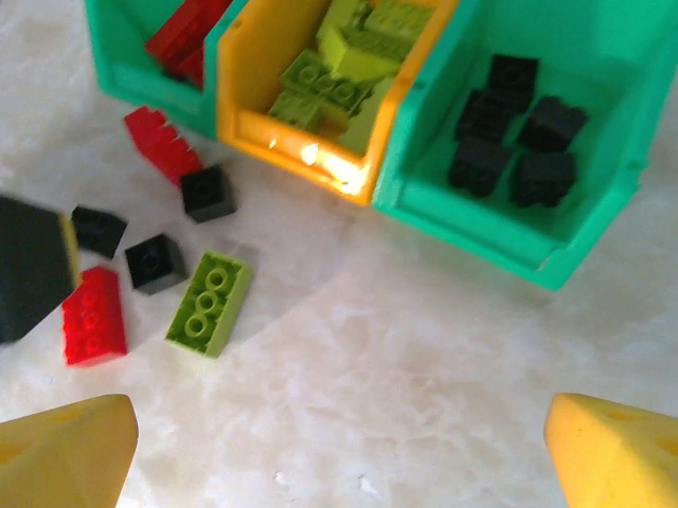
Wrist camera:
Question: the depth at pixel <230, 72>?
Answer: Around 263 millimeters.

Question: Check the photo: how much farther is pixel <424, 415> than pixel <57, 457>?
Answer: I'd say 181 millimeters.

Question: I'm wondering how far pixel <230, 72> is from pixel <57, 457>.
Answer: approx 248 millimeters

